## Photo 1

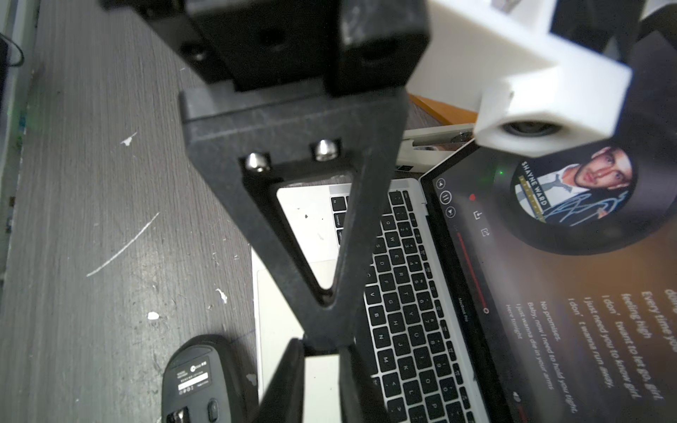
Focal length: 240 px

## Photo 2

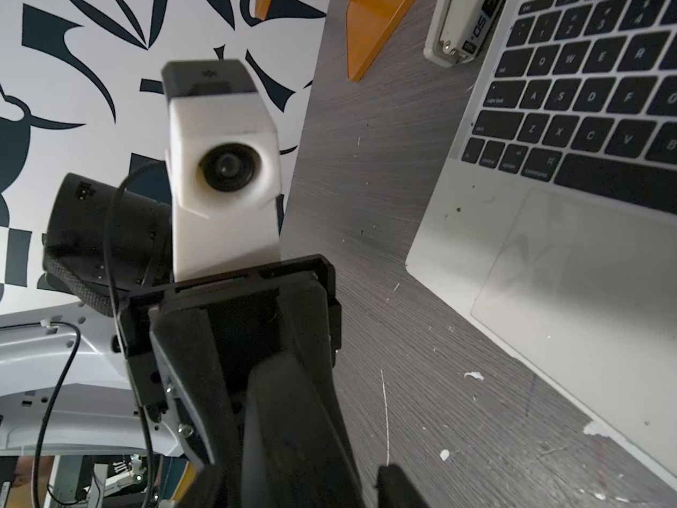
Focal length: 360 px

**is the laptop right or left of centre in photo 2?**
right

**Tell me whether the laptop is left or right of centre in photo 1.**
right

